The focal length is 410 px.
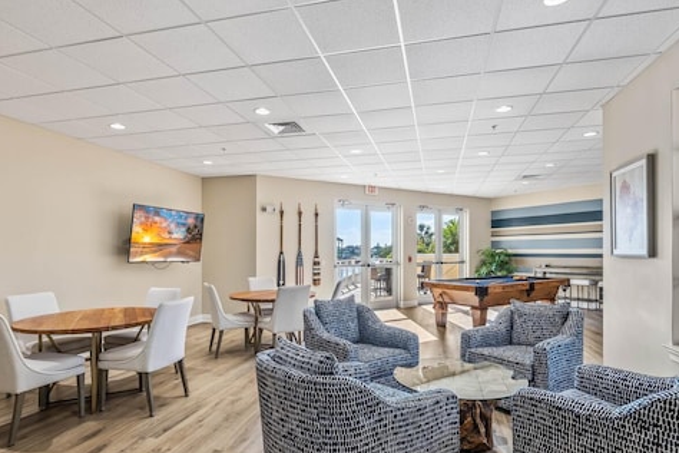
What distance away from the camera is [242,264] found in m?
7.32

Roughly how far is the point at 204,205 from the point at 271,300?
3.25 metres

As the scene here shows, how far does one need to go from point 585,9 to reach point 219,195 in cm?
622

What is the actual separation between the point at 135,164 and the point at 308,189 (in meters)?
3.07

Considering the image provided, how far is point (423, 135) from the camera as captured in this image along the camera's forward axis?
4965 millimetres

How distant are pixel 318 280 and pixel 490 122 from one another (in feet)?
15.0

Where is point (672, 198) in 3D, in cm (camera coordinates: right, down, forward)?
(236, -19, 293)

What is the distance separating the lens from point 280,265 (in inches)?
294

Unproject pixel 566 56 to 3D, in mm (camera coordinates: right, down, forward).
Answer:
(1628, -1209, 3024)

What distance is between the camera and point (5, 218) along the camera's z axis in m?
4.25

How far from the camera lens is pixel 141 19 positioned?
8.35 feet

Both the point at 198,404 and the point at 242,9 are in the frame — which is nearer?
the point at 242,9

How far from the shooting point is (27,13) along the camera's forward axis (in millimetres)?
2485

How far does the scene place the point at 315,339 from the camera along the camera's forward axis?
11.4 feet

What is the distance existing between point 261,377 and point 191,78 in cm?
252

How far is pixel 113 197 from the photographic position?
5629 millimetres

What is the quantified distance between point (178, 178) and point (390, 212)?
14.8ft

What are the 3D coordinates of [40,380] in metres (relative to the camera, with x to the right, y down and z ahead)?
(-2.11, 1.09, 2.87)

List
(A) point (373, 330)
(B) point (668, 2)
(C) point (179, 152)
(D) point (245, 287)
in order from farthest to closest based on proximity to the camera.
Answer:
1. (D) point (245, 287)
2. (C) point (179, 152)
3. (A) point (373, 330)
4. (B) point (668, 2)

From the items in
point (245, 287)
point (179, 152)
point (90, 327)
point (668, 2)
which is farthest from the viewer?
point (245, 287)

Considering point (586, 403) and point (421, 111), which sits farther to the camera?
point (421, 111)

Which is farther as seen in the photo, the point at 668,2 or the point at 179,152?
the point at 179,152

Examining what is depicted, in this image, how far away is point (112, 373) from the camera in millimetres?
4347
